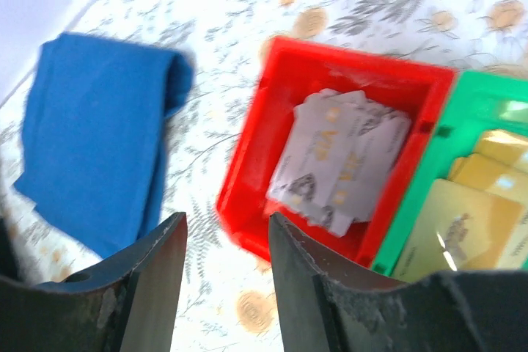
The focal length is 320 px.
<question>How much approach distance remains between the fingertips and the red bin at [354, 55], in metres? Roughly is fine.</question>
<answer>0.11 meters</answer>
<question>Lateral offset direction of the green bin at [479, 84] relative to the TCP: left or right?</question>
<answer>right</answer>
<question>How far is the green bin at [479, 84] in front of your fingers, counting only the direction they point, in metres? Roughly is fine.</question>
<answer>0.07 meters</answer>
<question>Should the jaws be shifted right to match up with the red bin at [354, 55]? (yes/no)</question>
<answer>yes</answer>
